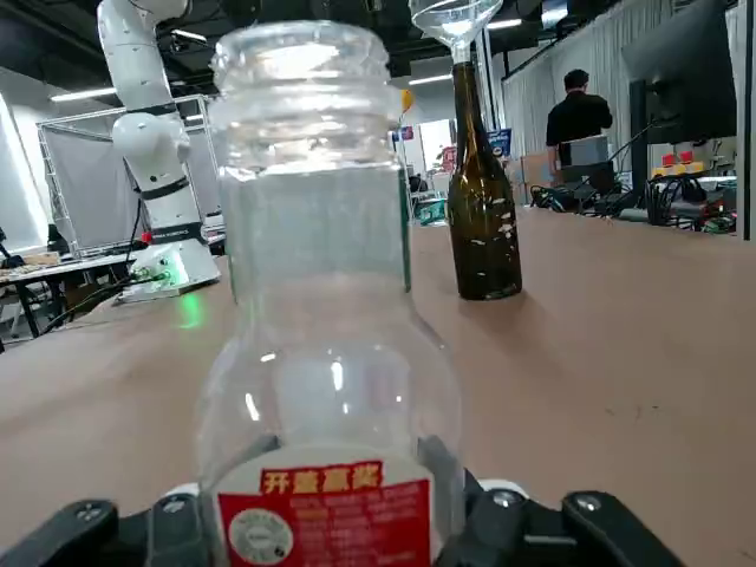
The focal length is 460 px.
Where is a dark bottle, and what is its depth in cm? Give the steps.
Position in the image: (481, 203)
Edge pixels: (466, 61), (490, 299)
Size in pixels = √((490 − 466)² + (299 − 61)²) = 239 px
Physical size ≈ 29.4 cm
Depth = focal length × physical size ÷ size in pixels = 460 × 29.4 ÷ 239 = 56.6 cm
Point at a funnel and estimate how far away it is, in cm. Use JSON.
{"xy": [453, 23], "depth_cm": 53.8}
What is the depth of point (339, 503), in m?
0.094
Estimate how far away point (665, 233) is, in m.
0.794
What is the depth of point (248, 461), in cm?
9.7
